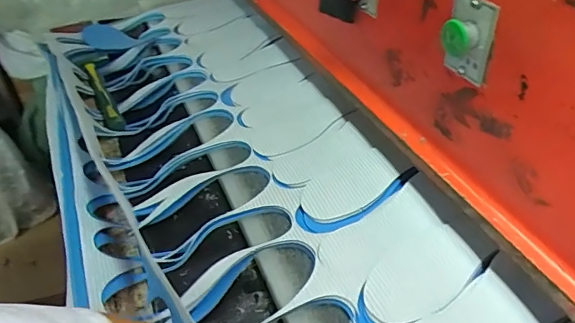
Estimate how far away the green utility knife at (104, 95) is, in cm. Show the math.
Edge pixels: (85, 63), (119, 130)
Real span across the line of sight ≈ 14.8 cm
Apparent span = sqrt((119 - 85)^2 + (130 - 63)^2) = 75 px
Focal length ≈ 470 px
Distance from the camera = focal length * real span / apparent span = 470 * 14.8 / 75 = 92.7 cm
